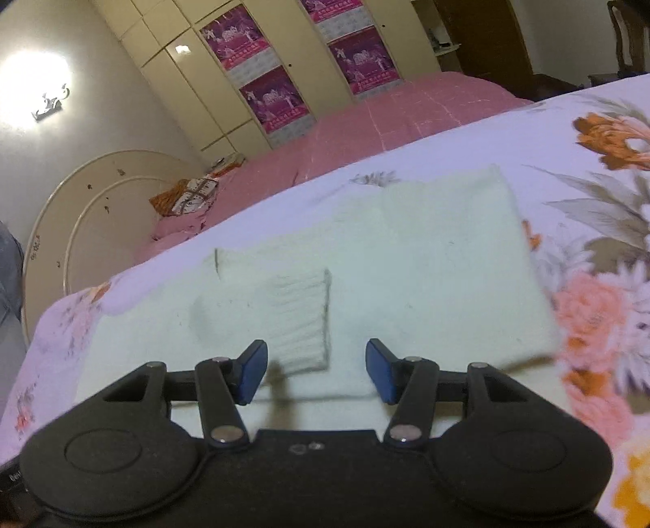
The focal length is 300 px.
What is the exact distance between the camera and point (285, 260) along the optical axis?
0.24 meters

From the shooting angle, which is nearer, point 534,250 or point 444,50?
point 534,250

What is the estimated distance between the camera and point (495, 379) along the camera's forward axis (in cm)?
7.6

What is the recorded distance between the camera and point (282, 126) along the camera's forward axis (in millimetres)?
2172

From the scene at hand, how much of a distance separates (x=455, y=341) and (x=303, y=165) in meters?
1.23

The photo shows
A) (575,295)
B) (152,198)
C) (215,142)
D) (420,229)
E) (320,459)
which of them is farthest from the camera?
(215,142)

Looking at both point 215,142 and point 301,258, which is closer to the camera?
point 301,258

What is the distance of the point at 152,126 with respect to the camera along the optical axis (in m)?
1.79

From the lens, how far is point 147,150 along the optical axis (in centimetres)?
166.7

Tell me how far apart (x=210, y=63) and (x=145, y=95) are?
0.57 metres

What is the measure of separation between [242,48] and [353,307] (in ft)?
7.81

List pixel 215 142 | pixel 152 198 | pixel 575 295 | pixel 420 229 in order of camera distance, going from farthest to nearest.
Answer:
1. pixel 215 142
2. pixel 152 198
3. pixel 420 229
4. pixel 575 295

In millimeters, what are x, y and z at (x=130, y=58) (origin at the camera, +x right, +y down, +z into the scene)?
(-1539, -1795, 1601)

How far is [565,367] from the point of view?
97mm

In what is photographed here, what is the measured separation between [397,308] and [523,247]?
0.08m

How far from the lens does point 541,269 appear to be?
0.13m

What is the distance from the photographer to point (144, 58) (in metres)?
1.63

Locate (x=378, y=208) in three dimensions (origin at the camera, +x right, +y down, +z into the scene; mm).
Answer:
(46, -56, 232)

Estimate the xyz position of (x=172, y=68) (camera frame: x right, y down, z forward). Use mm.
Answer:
(-1157, -1655, 1742)

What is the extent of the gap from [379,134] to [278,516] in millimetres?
1236

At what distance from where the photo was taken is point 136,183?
4.967 feet

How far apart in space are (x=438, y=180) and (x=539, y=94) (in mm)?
2902

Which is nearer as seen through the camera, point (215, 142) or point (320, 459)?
point (320, 459)
